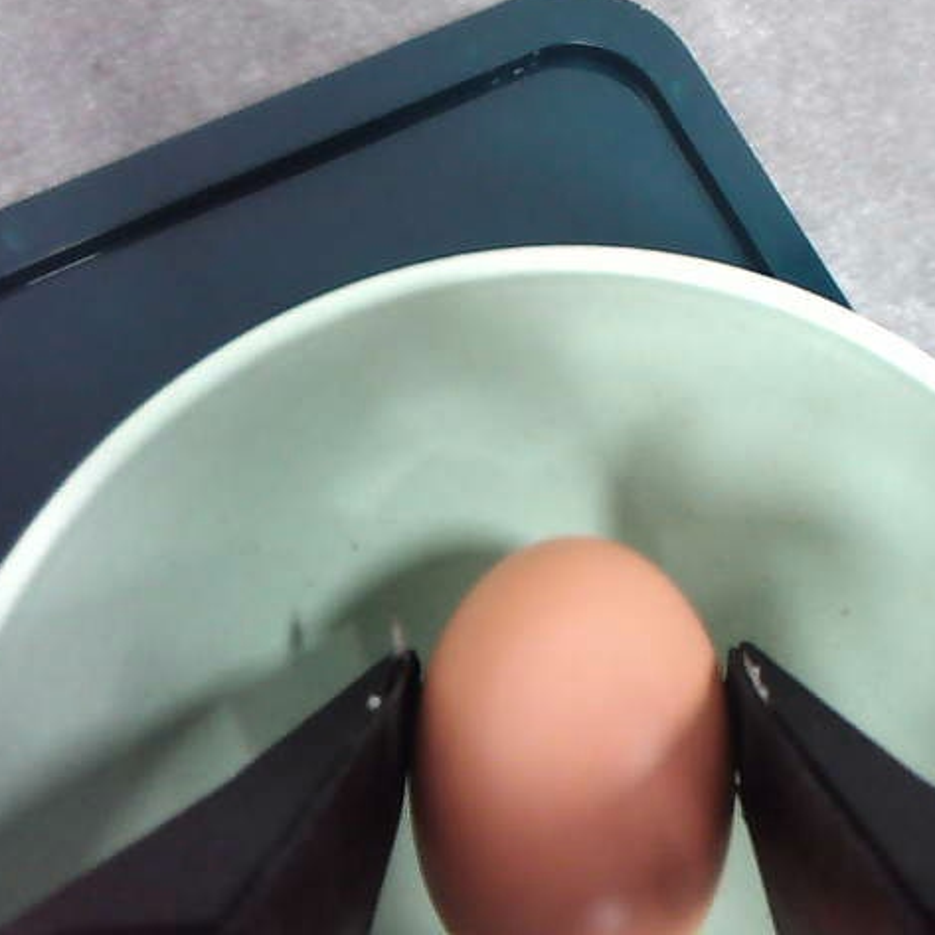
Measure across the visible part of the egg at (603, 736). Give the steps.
Actual size ≈ 3.9 cm
Opposite edges: (416, 736), (728, 736)
Apparent size = 728 - 416 = 312 px
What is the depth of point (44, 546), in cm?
9.4
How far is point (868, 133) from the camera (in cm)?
18.5
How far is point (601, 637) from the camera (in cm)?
11.1
